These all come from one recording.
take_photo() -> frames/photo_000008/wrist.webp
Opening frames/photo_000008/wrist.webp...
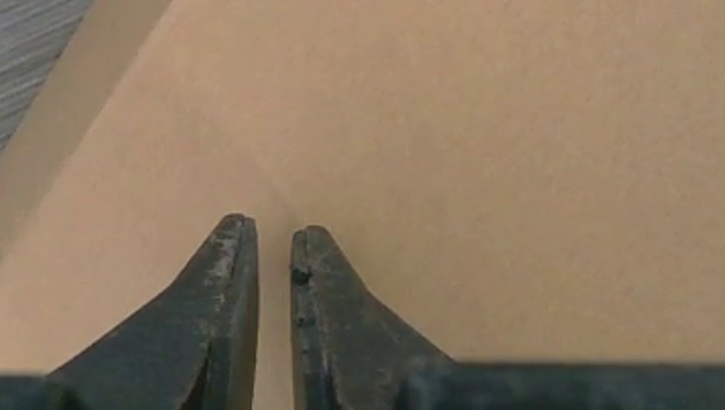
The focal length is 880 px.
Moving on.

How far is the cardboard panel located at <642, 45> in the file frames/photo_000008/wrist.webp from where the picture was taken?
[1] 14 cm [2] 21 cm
[1]
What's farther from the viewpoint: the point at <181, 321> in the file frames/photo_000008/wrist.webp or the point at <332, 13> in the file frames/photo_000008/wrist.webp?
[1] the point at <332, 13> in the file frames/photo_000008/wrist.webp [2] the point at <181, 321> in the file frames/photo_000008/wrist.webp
[1]
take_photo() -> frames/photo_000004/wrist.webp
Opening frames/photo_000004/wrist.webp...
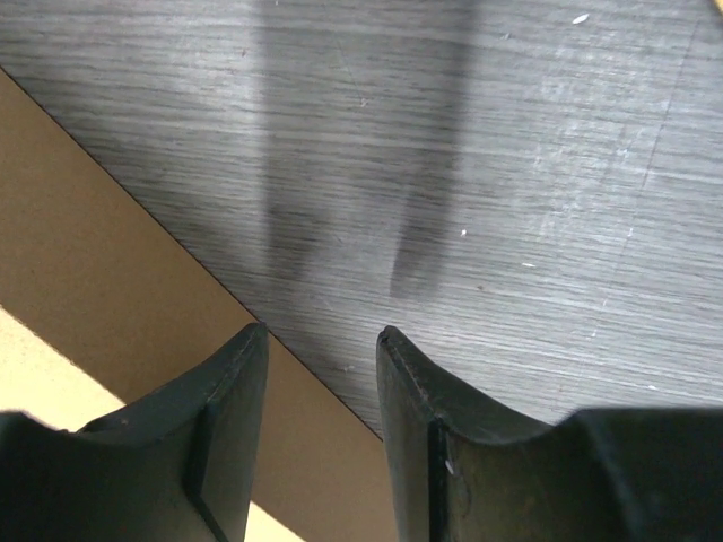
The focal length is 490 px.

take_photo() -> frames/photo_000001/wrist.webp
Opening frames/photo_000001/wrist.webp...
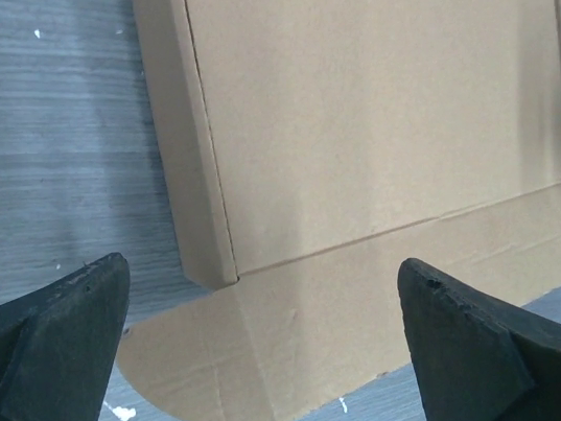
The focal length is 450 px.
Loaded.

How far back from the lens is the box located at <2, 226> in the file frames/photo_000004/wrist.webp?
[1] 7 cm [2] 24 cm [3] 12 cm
[3]
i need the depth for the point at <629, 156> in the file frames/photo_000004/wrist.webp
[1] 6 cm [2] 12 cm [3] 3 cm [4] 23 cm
[2]
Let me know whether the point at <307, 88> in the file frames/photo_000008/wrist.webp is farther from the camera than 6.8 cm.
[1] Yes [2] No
[1]
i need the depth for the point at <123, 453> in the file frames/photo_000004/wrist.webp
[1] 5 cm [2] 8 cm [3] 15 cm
[1]
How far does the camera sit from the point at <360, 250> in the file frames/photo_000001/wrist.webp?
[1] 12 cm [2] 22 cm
[2]
